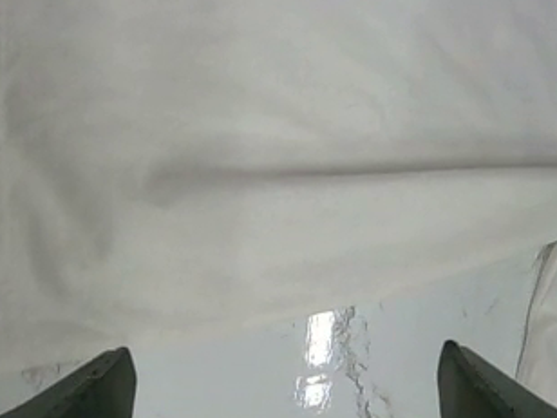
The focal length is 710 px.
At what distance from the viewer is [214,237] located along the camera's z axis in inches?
13.06

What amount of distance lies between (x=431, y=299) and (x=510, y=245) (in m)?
0.06

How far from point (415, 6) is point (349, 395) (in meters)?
0.21

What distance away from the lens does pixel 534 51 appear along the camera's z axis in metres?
0.42

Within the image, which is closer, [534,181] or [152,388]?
[152,388]

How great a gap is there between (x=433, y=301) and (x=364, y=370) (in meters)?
0.06

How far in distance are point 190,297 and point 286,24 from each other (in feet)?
0.44

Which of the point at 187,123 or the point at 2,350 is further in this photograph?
the point at 187,123

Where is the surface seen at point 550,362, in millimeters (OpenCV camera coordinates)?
(186, 105, 473)

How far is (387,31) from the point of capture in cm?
36.7

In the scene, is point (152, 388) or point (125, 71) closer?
point (125, 71)

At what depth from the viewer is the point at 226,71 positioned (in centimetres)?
32.5

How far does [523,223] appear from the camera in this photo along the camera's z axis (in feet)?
1.40

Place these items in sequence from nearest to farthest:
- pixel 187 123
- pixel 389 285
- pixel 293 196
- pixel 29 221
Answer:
1. pixel 29 221
2. pixel 187 123
3. pixel 293 196
4. pixel 389 285

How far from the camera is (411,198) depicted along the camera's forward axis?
1.272ft

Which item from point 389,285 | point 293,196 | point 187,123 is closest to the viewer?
point 187,123

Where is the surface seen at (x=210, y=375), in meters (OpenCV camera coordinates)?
(-0.033, 0.081, 0.340)

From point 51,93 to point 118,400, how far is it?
0.18 meters

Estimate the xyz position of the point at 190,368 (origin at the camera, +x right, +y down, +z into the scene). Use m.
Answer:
(-0.042, 0.076, 0.334)

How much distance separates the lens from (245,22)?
1.070 feet

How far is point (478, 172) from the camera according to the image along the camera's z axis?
405 mm

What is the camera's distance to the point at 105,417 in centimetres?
12.3

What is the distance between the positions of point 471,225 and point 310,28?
0.502 feet
